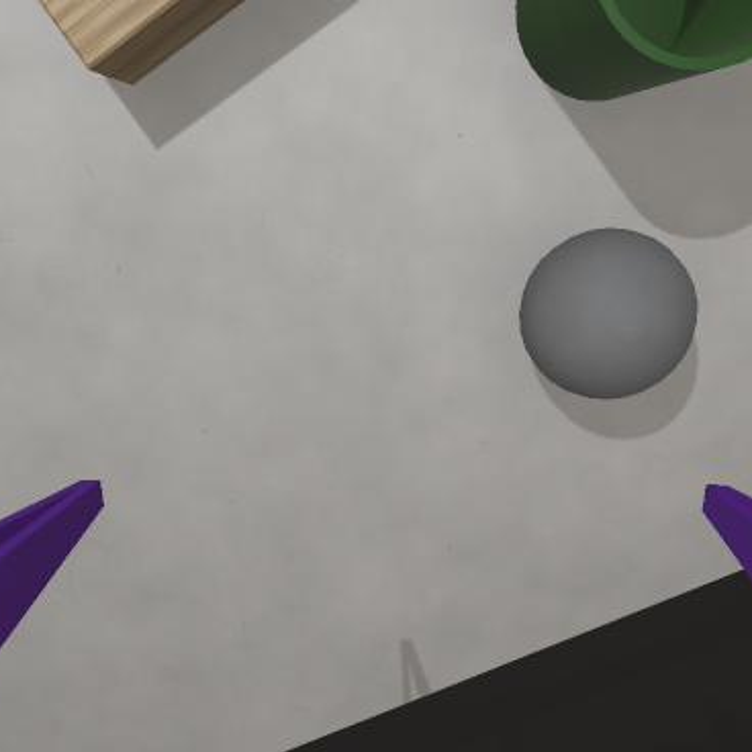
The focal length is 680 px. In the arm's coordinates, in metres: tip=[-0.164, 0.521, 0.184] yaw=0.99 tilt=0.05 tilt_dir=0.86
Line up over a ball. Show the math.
Ball: at (607, 313)
Going straight down, the gripper lands at: (381, 290)
Gap right in the image ≈ 0.078 m
Gap up in the image ≈ 0.002 m
Image right, in the arm's axes = (cos(yaw), sin(yaw)) = (cos(0.99), sin(0.99)) = (0.549, 0.836)
Image up, in the arm's axes = (-sin(yaw), cos(yaw)) = (-0.836, 0.549)
Move = gap right * image right + gap up * image up = 0.078 * (0.549, 0.836) + 0.002 * (-0.836, 0.549) = (0.041, 0.066) m
Target = tip + move = (-0.164, 0.521) + (0.041, 0.066) = (-0.123, 0.587) m
Length of the move = sqrt(0.041^2 + 0.066^2) = 0.078 m
Already lined up (within 0.02 m)? 0.078 >= 0.02, so no
